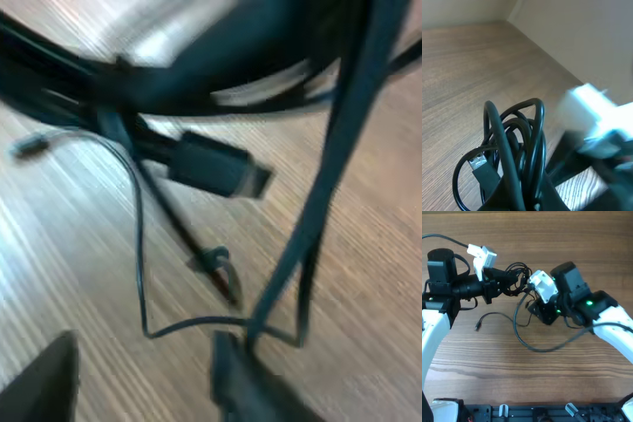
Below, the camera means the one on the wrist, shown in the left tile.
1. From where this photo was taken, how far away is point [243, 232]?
Around 25.7 cm
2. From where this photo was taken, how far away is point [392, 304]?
Around 24.0 cm
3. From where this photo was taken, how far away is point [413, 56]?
Around 27.7 cm
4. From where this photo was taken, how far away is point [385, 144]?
Around 26.3 cm
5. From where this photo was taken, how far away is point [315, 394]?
Around 23.0 cm
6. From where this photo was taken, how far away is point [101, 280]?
Around 25.6 cm
